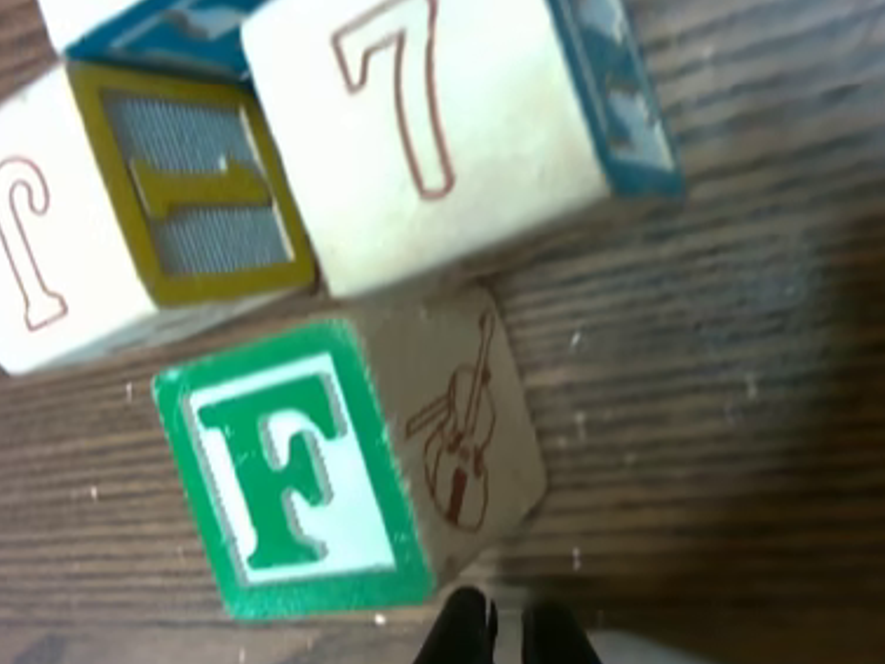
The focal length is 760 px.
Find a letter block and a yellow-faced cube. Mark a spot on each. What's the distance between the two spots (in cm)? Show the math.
Letter block: pixel (350, 428), depth ≈ 7.6 cm
Yellow-faced cube: pixel (109, 191), depth ≈ 8.4 cm
Difference in the image plane ≈ 3.8 cm
Depth difference = 8.4 - 7.6 = 0.8 cm
Total distance = sqrt(difference in the image plane^2 + depth difference^2) = sqrt(3.8^2 + 0.8^2) = 3.9 cm
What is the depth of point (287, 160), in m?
0.073
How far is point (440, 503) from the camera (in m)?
0.079
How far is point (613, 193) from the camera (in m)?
0.062
